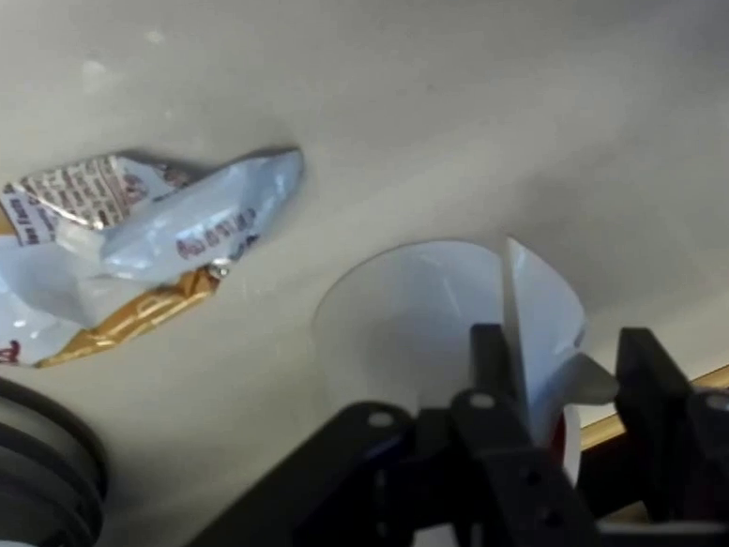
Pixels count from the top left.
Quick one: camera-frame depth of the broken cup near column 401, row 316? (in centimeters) Close to 23.3 centimeters.
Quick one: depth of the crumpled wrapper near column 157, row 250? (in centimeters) Close to 14.2 centimeters.
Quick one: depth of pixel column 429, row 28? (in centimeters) Close to 16.3 centimeters.
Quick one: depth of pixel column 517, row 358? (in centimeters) Close to 15.7 centimeters.
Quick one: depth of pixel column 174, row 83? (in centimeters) Close to 16.1 centimeters.
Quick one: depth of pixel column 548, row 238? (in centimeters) Close to 23.0 centimeters.
